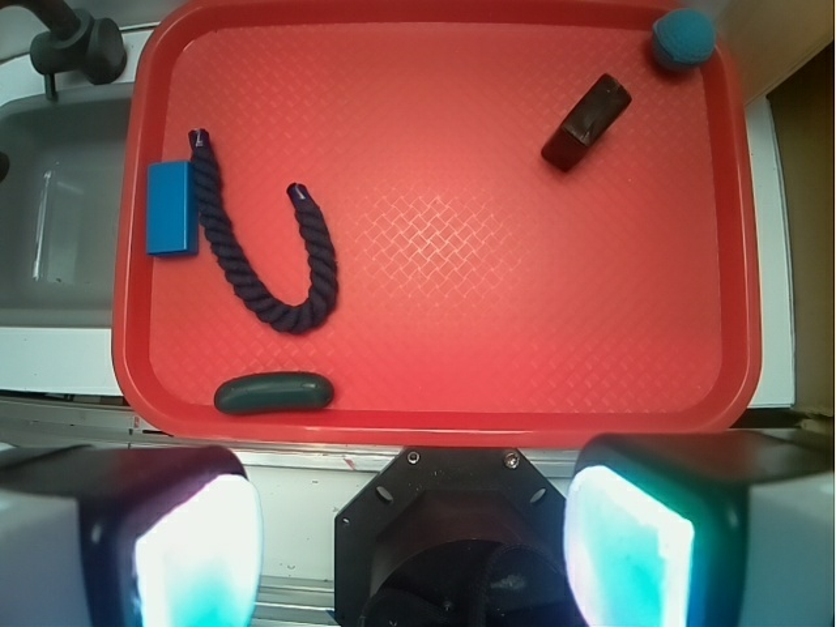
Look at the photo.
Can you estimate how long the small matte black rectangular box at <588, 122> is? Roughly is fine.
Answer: 2 inches.
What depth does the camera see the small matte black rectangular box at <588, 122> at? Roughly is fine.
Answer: 10 inches.
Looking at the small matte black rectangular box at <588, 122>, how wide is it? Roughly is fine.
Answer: 1 inch.
